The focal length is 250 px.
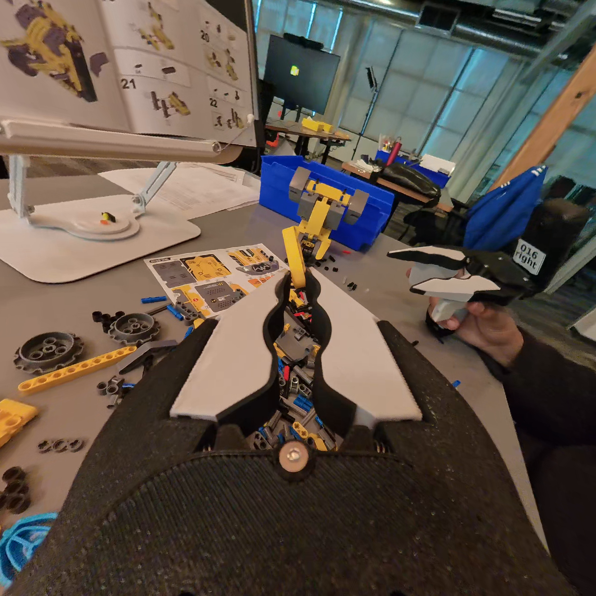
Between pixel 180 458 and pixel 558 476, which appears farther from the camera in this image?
pixel 558 476

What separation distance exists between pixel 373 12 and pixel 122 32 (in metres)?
7.171

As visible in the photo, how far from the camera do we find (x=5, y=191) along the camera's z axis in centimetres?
34.8

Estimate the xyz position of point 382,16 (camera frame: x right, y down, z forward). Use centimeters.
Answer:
(162.8, -540.1, 479.4)

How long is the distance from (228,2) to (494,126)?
6.630m

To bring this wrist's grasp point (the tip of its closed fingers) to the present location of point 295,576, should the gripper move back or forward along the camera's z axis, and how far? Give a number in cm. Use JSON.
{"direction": "back", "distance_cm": 11.5}

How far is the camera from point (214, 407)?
6.5 centimetres

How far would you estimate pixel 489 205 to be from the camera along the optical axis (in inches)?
64.72

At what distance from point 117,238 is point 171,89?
0.621 feet

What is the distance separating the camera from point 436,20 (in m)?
4.262

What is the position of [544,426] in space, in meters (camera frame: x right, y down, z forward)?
(0.344, 0.179, 0.349)

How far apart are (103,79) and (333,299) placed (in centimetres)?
28.2

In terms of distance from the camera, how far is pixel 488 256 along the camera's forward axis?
0.329 m

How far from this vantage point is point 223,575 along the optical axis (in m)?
0.038

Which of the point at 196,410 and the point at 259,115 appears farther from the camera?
the point at 259,115

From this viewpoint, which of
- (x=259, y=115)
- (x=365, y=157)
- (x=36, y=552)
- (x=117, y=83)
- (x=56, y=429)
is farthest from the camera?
(x=365, y=157)

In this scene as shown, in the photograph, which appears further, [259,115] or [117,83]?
[259,115]

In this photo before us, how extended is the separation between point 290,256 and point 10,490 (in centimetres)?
20.0

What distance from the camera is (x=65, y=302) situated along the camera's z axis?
242mm

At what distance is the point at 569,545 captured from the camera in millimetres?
210

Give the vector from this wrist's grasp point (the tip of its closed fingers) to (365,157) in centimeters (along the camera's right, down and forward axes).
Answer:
(52.3, -108.1, 179.3)

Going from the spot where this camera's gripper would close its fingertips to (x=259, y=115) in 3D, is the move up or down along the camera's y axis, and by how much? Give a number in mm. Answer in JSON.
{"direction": "up", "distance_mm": 259}

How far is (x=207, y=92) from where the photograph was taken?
28.5 cm

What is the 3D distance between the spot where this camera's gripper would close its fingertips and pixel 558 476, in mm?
372

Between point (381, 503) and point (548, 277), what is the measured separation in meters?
0.379

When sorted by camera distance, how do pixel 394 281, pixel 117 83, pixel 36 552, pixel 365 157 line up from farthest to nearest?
pixel 365 157 > pixel 394 281 > pixel 117 83 > pixel 36 552

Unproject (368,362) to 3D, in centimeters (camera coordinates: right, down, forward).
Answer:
(2.2, 2.0, 7.9)
